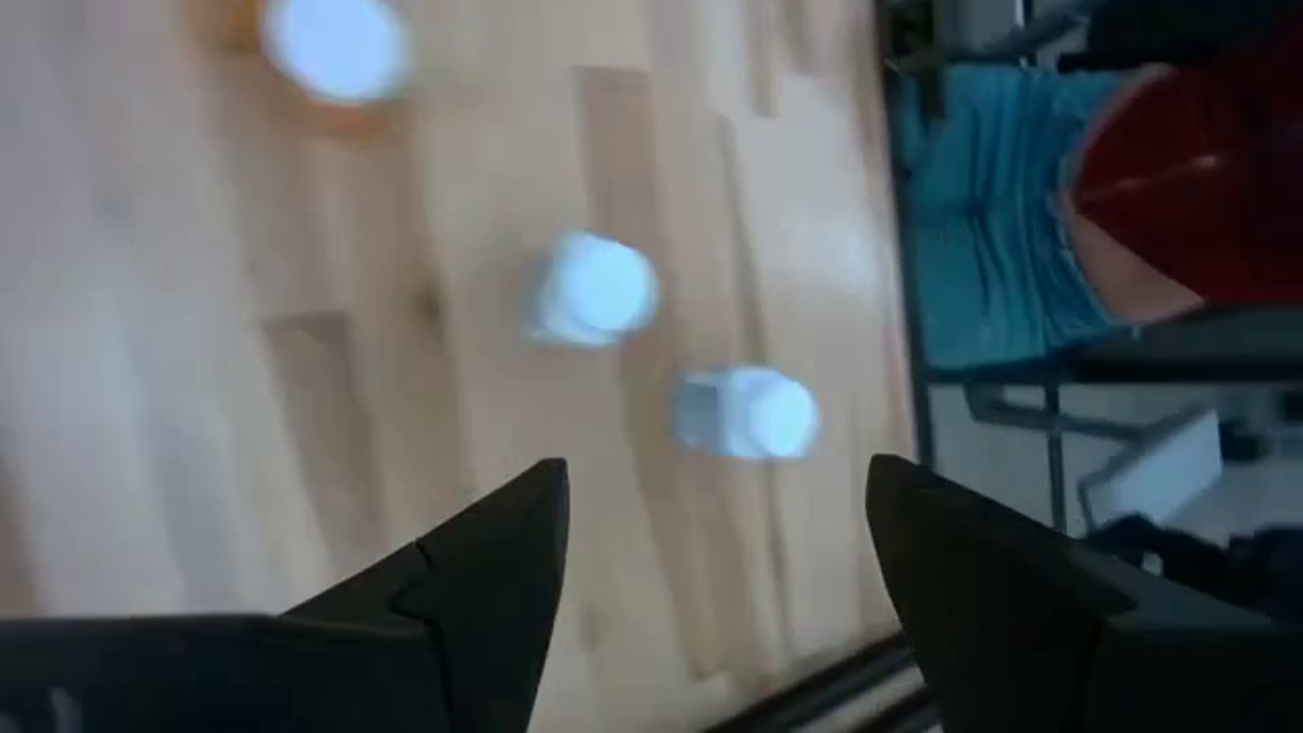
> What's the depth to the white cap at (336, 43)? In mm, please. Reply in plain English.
The white cap at (336, 43) has a depth from the camera of 250 mm.
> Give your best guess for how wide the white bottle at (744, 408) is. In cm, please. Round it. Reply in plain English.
The breadth of the white bottle at (744, 408) is about 5 cm.
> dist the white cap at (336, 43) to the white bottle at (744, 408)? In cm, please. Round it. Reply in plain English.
The actual distance between the white cap at (336, 43) and the white bottle at (744, 408) is close to 23 cm.
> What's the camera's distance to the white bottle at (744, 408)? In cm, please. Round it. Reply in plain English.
Measured from the camera, the white bottle at (744, 408) is 33 cm away.
